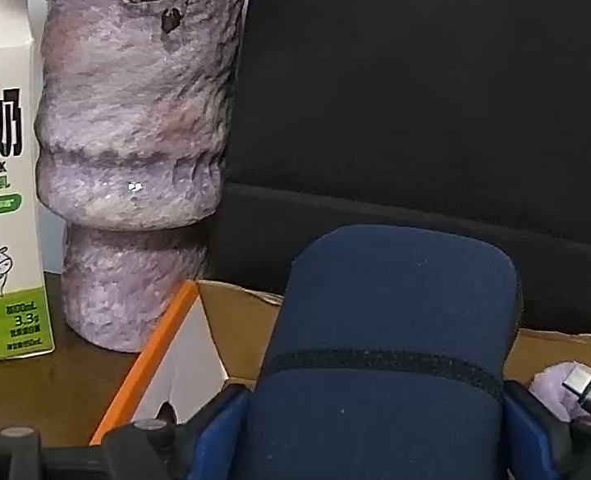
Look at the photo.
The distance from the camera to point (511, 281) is 16.7 cm.
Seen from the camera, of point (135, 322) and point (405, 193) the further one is point (135, 322).
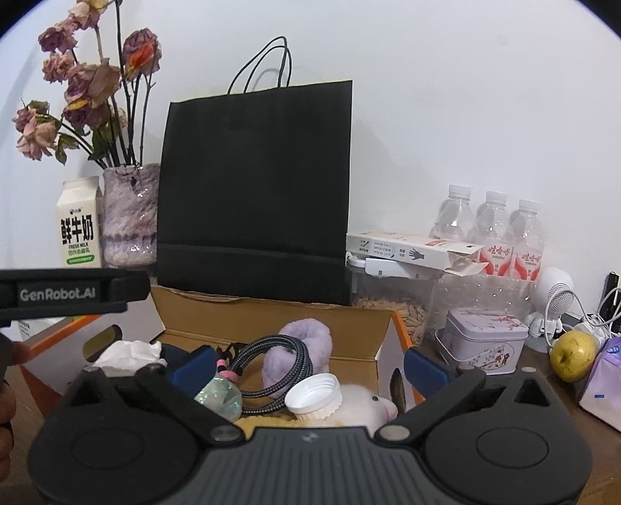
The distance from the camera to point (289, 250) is 32.4 cm.
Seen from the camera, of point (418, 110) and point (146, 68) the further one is point (418, 110).
